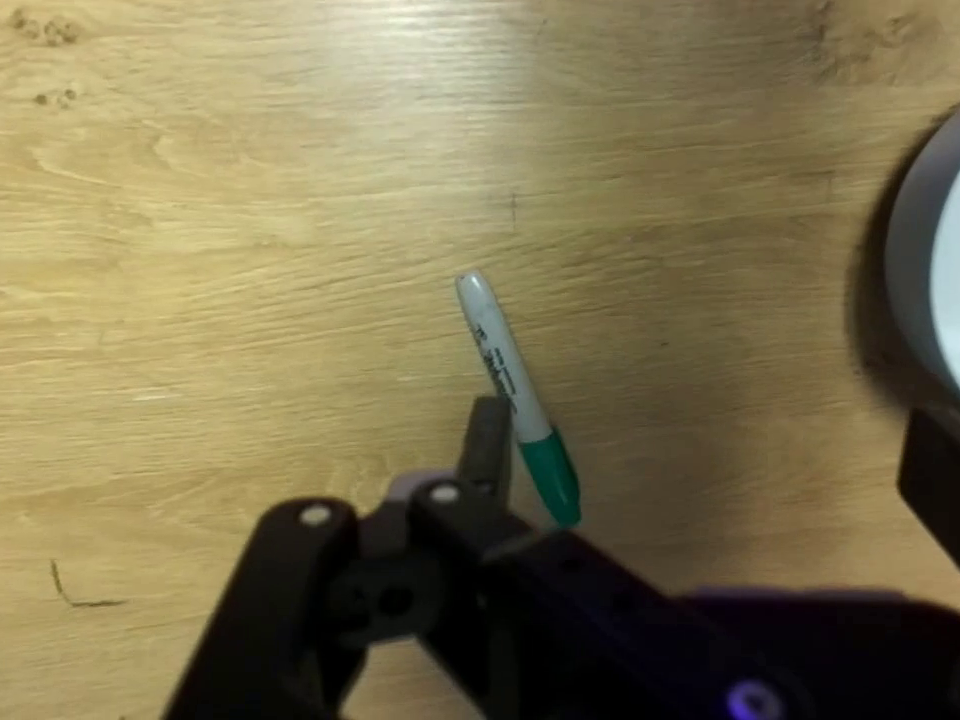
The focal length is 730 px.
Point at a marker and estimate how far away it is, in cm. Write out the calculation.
Pixel: (542, 446)
Edges: (469, 272), (573, 524)
Span in the image = sqrt((573 - 469)**2 + (524 - 272)**2) = 273 px
Actual span ~ 14.0 cm
Depth = focal length * actual span / span in the image = 730 * 14.0 / 273 = 37.4 cm
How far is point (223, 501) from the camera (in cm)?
36.9
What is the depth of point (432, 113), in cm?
33.1
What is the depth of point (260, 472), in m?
0.367
